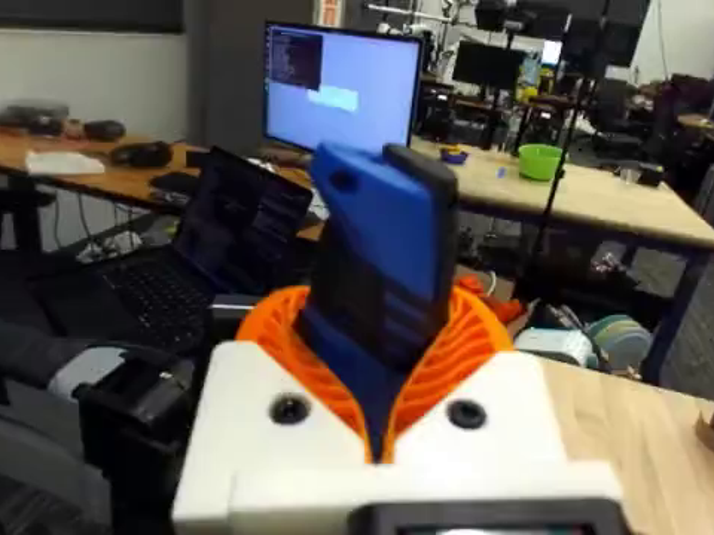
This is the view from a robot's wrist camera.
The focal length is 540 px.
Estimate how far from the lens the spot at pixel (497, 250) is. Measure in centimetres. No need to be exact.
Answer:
279
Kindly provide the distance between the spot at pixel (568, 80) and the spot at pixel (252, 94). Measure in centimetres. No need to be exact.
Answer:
373
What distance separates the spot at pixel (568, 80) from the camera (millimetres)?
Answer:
5256
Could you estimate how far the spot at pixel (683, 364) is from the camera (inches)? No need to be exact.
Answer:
99
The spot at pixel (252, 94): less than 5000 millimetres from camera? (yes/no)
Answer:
Yes.
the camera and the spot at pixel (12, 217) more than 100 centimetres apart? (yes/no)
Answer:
Yes.
